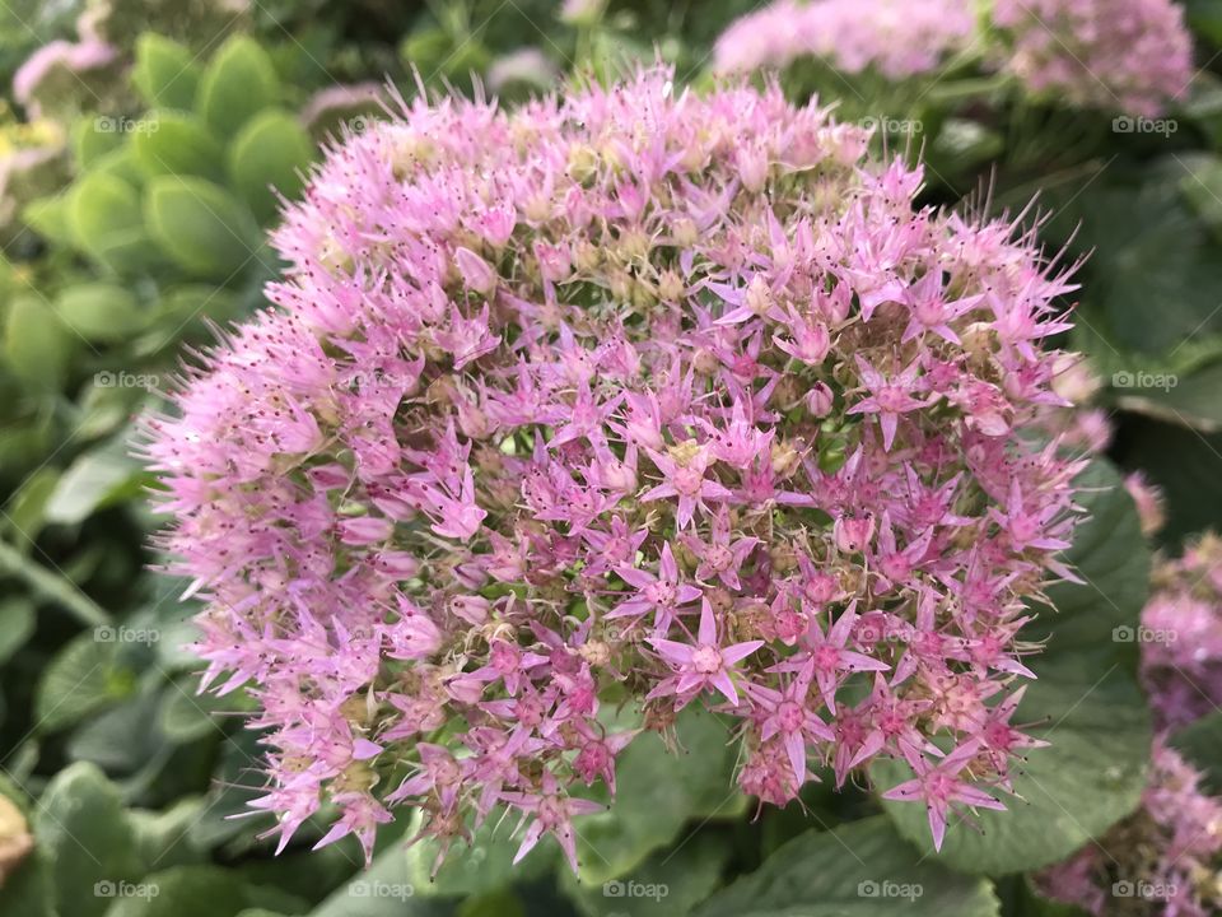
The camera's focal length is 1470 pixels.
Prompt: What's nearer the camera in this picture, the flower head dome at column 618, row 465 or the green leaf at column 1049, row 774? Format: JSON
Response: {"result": "flower head dome"}

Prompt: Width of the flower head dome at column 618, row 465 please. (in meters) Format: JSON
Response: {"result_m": 0.107}

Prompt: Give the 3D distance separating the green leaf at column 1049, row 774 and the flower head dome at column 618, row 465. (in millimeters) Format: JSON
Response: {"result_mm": 82}

